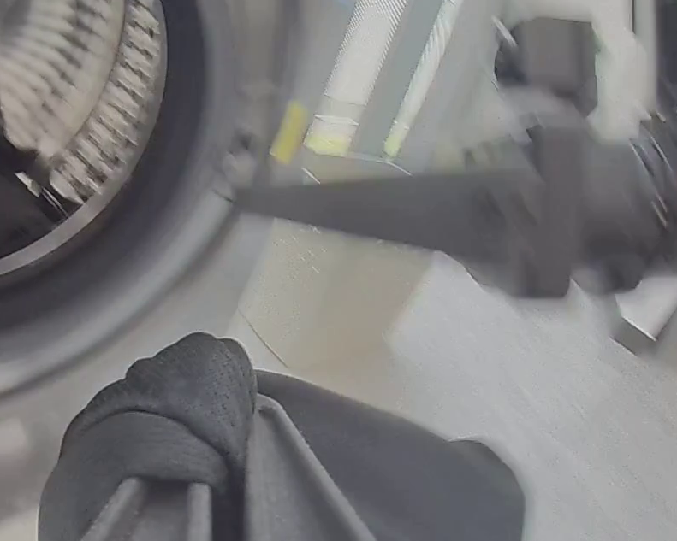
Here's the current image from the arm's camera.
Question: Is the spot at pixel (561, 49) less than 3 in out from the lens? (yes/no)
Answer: No.

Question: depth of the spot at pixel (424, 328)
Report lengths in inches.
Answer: 48.3

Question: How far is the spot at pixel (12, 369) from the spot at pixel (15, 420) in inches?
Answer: 2.6

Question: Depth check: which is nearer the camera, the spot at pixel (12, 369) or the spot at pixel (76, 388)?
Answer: spot at pixel (12, 369)

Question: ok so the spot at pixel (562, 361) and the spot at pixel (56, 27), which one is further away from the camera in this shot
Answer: spot at pixel (562, 361)

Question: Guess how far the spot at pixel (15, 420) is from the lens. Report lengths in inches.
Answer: 11.9

